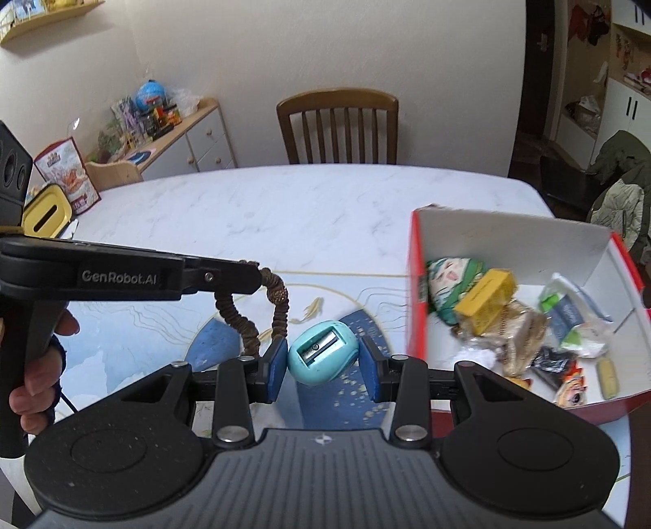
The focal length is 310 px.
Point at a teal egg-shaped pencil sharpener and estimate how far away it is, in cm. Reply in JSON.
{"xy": [324, 353], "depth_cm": 13.0}
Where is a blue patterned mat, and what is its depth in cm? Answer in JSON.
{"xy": [134, 334], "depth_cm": 37.0}
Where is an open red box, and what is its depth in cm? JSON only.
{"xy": [415, 293], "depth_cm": 25.0}
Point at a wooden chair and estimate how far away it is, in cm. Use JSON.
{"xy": [339, 99], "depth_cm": 98.2}
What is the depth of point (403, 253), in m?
0.413
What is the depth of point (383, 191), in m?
0.521
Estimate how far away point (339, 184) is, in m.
0.552
